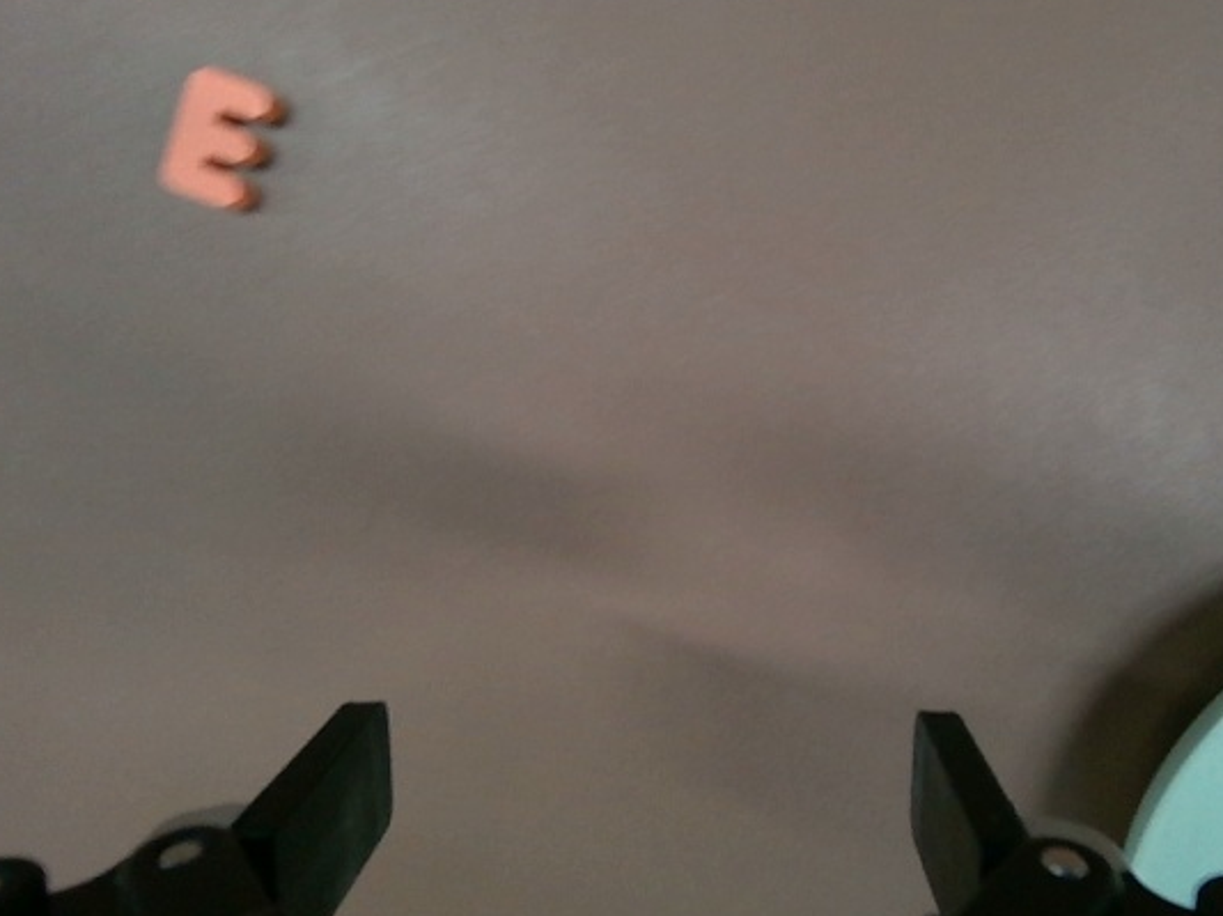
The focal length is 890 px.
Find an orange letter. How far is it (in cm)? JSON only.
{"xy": [209, 143], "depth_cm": 22.4}
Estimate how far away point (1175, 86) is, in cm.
23.3
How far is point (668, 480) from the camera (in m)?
0.243
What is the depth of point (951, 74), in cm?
23.2
